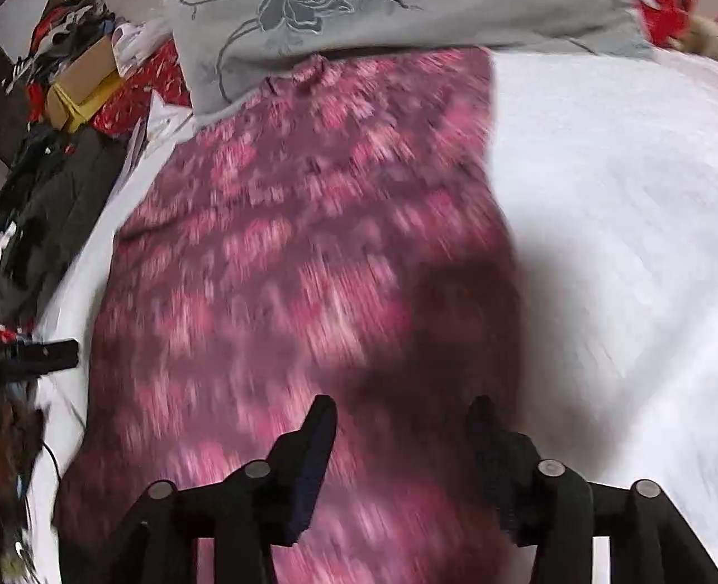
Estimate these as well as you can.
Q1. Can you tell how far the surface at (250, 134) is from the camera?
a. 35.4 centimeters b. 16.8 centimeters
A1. a. 35.4 centimeters

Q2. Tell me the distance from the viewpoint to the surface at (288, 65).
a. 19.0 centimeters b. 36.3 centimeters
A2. b. 36.3 centimeters

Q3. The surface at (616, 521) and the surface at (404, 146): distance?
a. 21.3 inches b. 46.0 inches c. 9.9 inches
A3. c. 9.9 inches

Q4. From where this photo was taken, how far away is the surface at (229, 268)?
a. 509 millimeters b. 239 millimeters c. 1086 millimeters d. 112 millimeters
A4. b. 239 millimeters

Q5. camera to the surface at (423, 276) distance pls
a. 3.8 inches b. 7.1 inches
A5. b. 7.1 inches

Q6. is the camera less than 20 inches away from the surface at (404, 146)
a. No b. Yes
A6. b. Yes

